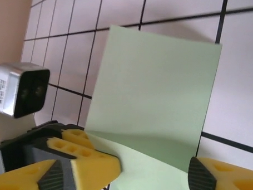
[INFO] axial distance tip to the sheet seen at column 157, row 87 (cm): 10.0
[INFO] left or right the sheet seen at column 157, row 87: right
